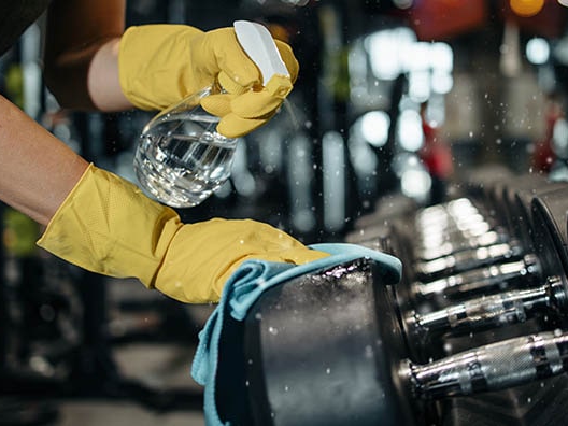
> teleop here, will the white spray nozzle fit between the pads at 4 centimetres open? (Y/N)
Y
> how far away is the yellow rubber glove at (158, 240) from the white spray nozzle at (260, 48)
Estimated: 21.5 centimetres.
